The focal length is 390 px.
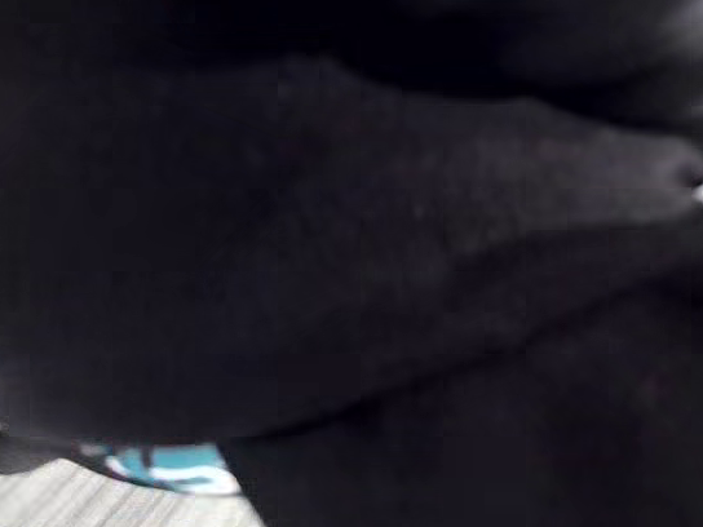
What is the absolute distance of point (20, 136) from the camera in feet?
0.211

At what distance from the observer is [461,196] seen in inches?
2.35

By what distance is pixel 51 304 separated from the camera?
0.206 ft

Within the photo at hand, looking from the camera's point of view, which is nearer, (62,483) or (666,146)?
(666,146)

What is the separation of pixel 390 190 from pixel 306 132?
0.016 metres

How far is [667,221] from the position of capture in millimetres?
58

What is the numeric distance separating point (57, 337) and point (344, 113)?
0.188 ft

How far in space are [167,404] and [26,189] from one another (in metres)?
0.040

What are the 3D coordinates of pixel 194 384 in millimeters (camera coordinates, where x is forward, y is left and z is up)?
(64, 25, -19)

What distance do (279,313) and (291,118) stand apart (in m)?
0.031

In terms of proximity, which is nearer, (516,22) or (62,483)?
(516,22)

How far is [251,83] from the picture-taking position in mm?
63

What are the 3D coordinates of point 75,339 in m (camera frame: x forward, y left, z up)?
(0.064, 0.043, -0.012)

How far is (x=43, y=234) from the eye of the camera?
0.063m

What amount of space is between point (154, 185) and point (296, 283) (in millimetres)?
27

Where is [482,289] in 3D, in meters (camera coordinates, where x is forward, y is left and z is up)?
(0.060, -0.021, -0.004)

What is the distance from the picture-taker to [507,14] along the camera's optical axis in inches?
2.01

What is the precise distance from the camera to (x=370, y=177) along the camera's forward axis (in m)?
0.061

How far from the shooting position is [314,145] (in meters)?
0.062

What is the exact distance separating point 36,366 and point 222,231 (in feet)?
0.121
